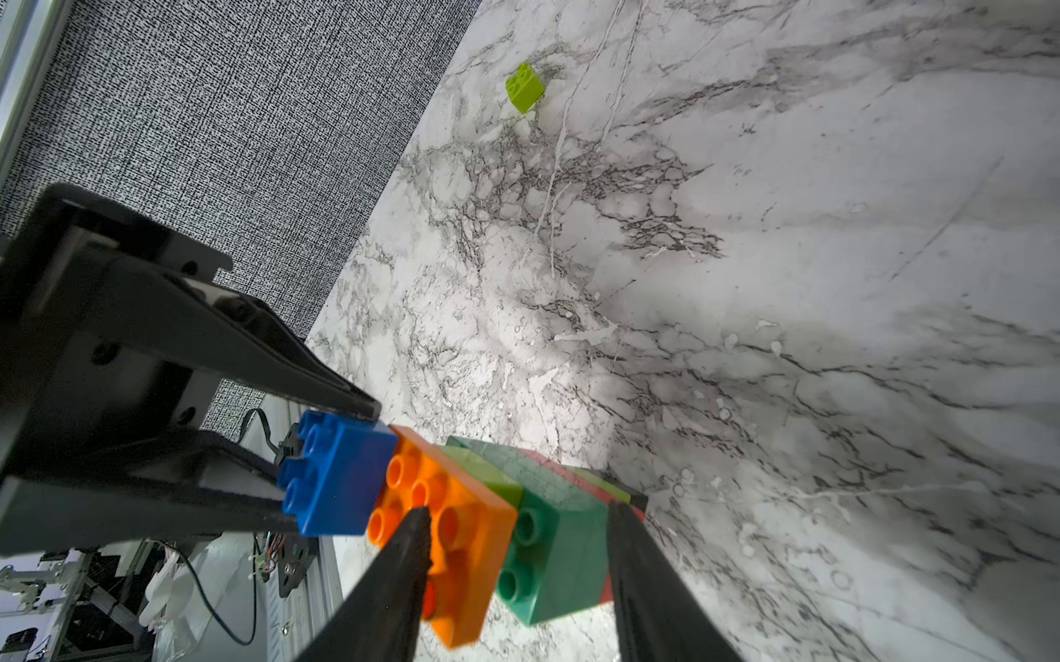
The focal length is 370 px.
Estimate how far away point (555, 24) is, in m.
0.406
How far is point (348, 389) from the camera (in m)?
0.130
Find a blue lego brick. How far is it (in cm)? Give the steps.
Position in the image: (333, 481)
Opposite edges: (285, 460), (380, 491)
Apparent size = √((380 − 285)² + (491 − 460)²) = 100 px
True size ≈ 3.1 cm
Depth = focal length × true size ÷ apparent size = 370 × 3.1 ÷ 100 = 11.5 cm
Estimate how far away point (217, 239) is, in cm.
59.9
